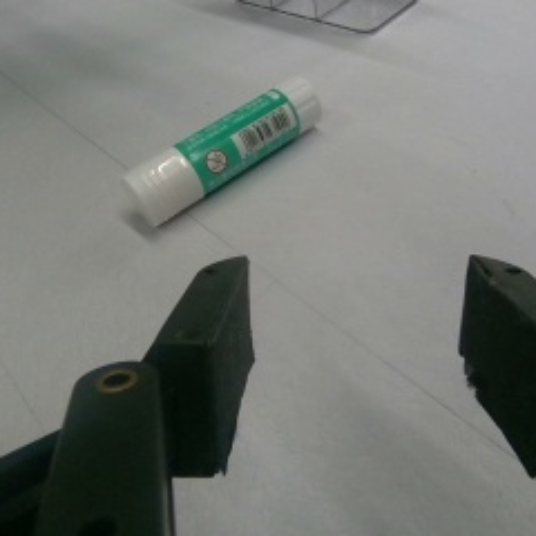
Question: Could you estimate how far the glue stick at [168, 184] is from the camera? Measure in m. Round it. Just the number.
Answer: 0.20

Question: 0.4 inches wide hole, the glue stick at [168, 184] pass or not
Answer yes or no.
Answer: No.

